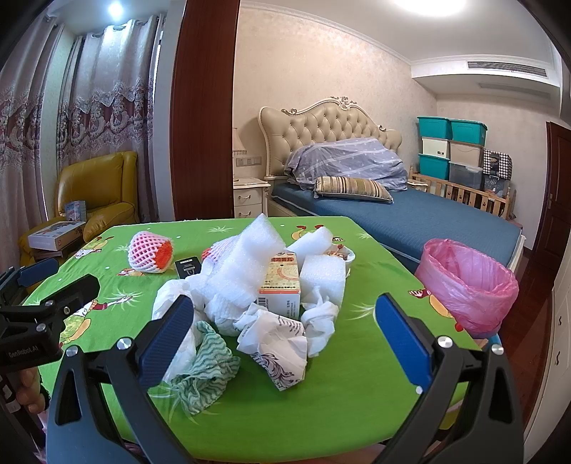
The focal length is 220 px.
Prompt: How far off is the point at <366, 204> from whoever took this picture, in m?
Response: 1.36

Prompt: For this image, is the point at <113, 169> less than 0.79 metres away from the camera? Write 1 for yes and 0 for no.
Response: 0

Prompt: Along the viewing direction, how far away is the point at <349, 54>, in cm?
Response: 207

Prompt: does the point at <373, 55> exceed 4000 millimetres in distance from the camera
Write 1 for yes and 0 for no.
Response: 0

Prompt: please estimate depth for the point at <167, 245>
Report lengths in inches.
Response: 14

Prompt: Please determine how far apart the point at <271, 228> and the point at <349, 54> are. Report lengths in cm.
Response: 310

